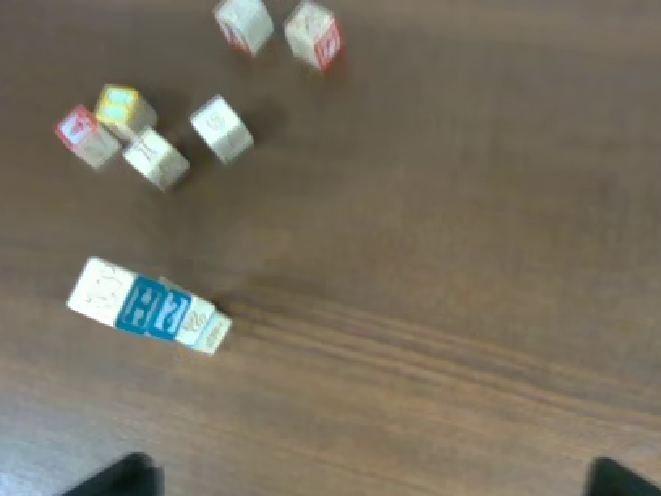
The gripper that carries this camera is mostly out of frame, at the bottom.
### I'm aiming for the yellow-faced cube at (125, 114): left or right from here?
left

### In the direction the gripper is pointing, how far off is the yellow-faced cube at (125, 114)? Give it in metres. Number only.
0.357

